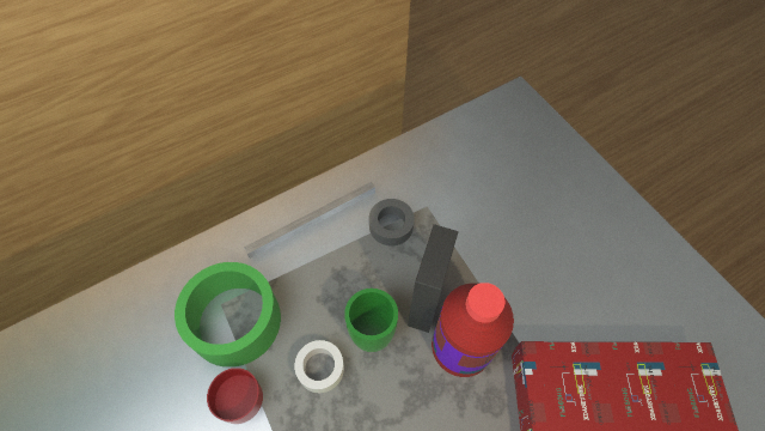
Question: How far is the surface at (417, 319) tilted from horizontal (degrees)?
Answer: 90°.

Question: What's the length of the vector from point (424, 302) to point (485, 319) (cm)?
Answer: 7.4 cm.

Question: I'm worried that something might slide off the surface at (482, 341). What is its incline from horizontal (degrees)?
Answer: 55°.

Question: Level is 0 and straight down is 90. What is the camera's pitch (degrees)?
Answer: 61°.

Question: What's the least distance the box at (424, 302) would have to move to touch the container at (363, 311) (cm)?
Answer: 1.2 cm.

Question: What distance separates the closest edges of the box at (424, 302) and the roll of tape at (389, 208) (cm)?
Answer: 4.8 cm.

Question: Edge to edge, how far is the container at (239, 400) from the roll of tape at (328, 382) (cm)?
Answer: 3.6 cm.

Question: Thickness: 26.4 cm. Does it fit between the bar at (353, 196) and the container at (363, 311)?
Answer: No.

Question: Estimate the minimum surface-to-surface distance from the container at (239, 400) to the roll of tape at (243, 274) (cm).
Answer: 0.8 cm.

